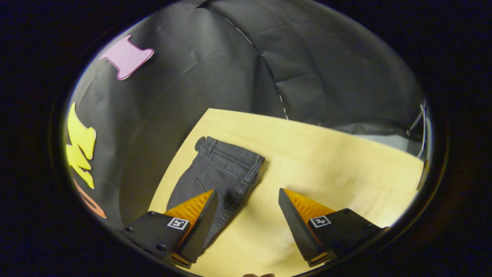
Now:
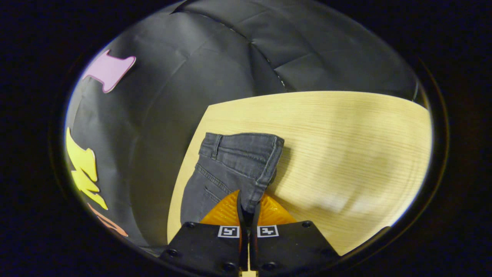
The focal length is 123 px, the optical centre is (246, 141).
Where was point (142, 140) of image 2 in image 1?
[143, 130]
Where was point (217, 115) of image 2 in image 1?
[214, 120]
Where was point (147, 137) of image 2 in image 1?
[149, 128]
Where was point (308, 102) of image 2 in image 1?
[288, 129]
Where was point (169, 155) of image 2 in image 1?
[164, 147]
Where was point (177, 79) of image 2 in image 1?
[186, 79]
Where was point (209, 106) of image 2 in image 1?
[209, 109]
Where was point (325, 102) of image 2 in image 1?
[300, 132]
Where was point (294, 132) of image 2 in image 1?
[274, 153]
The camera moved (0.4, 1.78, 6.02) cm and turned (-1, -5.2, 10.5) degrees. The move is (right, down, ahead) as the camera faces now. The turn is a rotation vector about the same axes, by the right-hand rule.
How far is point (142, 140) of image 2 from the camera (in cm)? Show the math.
In image 1: (143, 130)
Lens distortion: too large to triangulate
Depth ≈ 30.5 cm
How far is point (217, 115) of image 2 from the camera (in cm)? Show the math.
In image 1: (214, 120)
Lens distortion: too large to triangulate
Depth ≈ 35.9 cm
